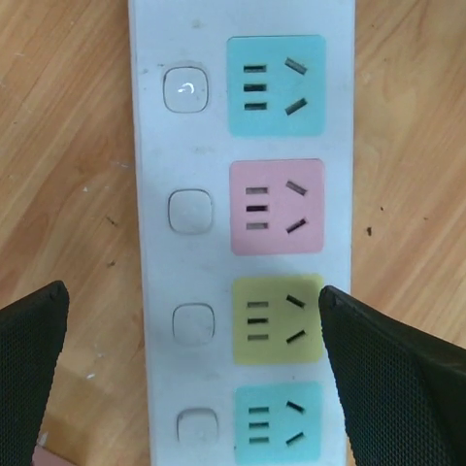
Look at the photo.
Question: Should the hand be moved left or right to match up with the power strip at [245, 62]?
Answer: right

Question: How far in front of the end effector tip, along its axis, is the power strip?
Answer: ~2.2 inches

